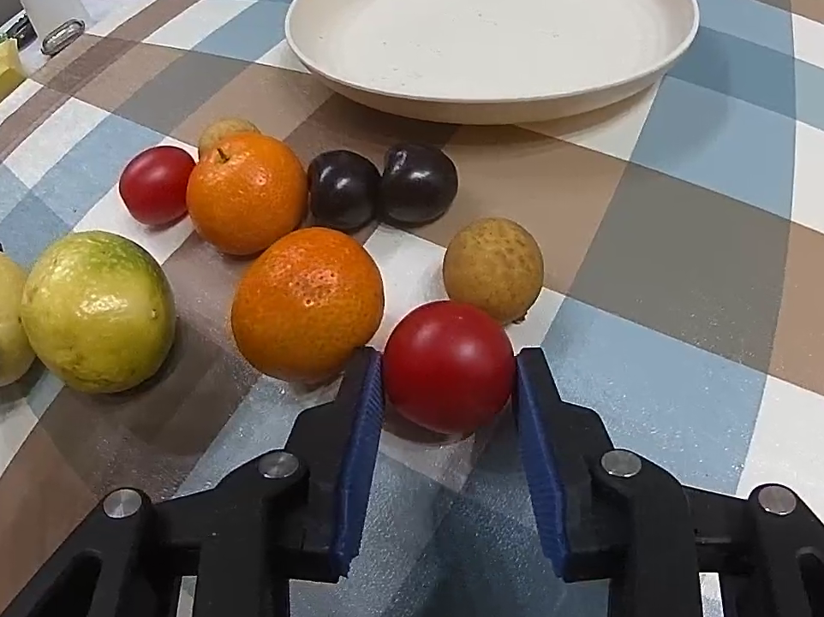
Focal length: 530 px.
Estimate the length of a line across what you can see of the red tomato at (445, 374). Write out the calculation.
Real size ≈ 3.2 cm
Edge pixels: (419, 427), (479, 308)
Size in pixels = sqrt((479 - 419)^2 + (427 - 308)^2) = 133 px
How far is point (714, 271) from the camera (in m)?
0.162
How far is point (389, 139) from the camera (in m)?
0.221
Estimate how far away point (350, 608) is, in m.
0.109
